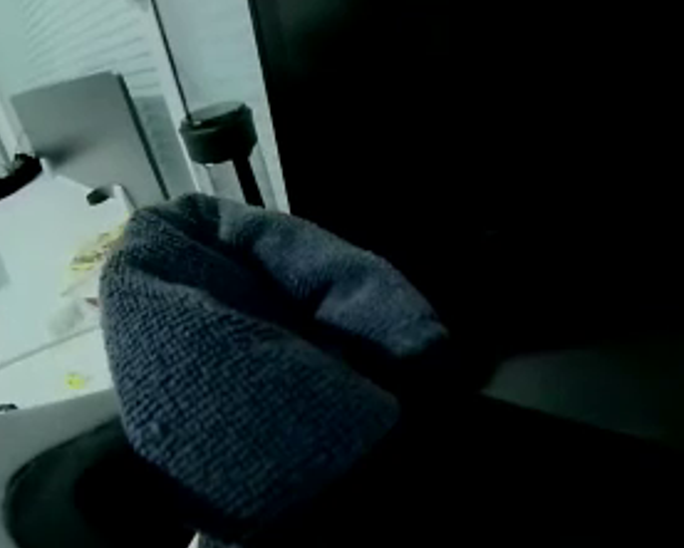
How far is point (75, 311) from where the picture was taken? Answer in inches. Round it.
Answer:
16 in.
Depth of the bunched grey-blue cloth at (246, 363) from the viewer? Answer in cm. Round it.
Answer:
5 cm.
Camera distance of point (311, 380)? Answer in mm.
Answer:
57 mm.
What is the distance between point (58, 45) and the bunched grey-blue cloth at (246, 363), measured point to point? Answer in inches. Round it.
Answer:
32 in.
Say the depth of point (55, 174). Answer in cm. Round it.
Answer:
83 cm.
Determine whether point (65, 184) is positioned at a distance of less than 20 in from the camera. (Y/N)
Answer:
N.
